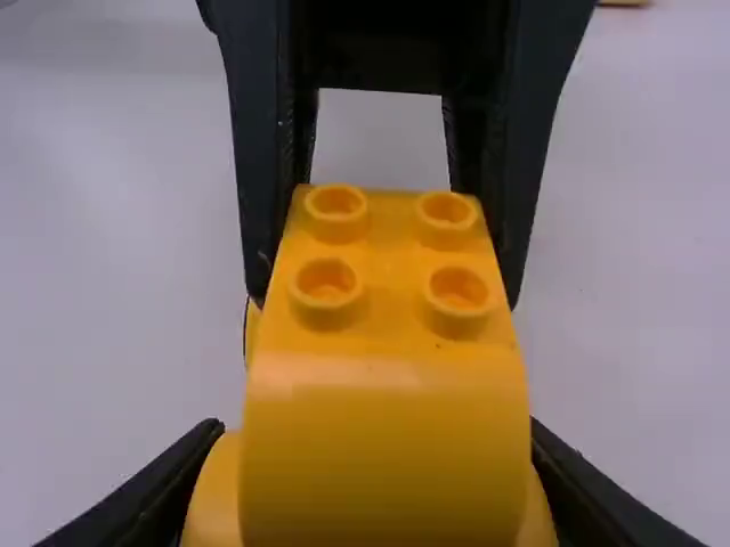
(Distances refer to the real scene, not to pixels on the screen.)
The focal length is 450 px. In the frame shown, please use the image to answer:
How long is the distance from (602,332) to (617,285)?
0.023 metres

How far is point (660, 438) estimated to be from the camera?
11.2cm

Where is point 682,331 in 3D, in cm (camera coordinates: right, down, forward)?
(9.7, 1.6, 13.6)

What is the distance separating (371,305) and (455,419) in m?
0.019

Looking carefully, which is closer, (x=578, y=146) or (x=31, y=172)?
(x=31, y=172)

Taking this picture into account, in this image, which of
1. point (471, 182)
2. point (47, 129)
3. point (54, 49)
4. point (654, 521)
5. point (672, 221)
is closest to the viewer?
point (654, 521)

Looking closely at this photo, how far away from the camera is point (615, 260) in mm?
157

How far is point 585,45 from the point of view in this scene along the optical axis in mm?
307

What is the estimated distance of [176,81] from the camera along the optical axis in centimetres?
24.9

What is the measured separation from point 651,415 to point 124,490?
0.122 meters

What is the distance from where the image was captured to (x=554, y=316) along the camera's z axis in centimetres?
13.9

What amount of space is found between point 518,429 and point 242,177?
5.3cm

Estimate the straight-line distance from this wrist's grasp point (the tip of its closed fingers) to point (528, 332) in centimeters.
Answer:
6.5

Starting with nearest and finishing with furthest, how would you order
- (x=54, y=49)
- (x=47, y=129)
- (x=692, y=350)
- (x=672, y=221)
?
(x=692, y=350) → (x=672, y=221) → (x=47, y=129) → (x=54, y=49)

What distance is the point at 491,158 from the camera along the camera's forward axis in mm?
74

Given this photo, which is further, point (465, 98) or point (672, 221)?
point (672, 221)

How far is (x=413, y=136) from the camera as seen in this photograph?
21.2 cm

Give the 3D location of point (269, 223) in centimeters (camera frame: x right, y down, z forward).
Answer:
(-1.5, -0.9, 7.1)

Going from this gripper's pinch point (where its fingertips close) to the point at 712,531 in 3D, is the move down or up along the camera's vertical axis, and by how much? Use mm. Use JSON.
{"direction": "down", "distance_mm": 21}

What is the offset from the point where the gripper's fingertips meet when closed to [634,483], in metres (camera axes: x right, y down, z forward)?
(0.062, 0.013, 0.009)

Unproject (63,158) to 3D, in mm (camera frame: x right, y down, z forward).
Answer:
(-132, -52, 193)

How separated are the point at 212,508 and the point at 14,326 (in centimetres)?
10.9

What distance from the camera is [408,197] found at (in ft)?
0.270

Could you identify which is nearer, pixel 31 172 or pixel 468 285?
pixel 468 285

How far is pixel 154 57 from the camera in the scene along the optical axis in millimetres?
272

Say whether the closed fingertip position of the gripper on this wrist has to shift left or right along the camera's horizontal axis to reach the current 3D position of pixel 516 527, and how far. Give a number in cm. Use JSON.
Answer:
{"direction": "right", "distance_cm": 1.8}

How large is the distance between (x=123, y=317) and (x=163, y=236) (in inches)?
1.46
